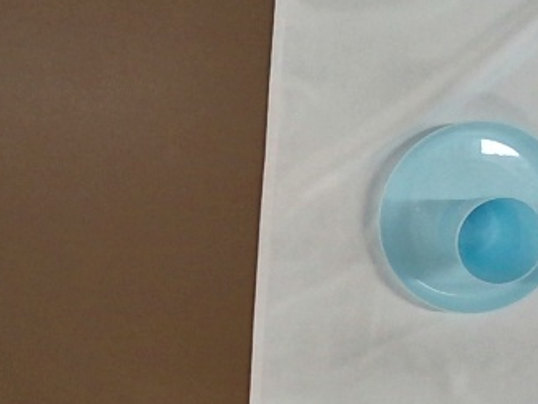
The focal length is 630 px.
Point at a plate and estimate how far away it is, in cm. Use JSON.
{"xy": [461, 161], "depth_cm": 59.9}
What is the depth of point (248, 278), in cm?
62.8
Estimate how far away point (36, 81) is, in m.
0.60
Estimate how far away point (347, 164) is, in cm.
60.4
